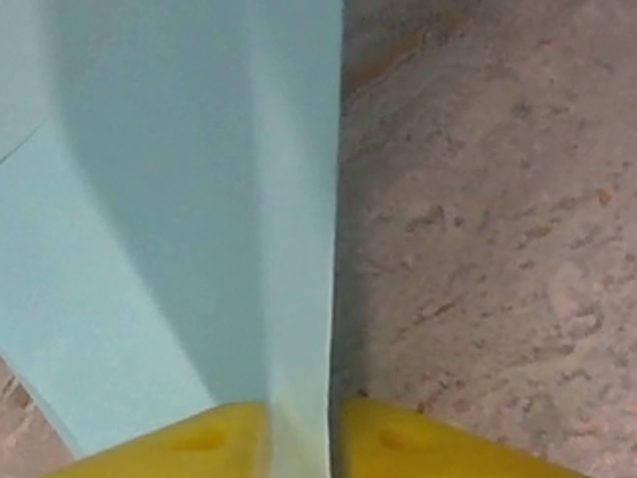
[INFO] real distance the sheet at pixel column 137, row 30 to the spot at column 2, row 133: 24 millimetres
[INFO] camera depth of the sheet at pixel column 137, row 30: 105 millimetres
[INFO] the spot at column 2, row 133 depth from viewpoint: 107 millimetres
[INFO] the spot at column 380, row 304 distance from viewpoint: 107 millimetres
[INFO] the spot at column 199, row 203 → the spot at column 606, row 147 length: 55 millimetres
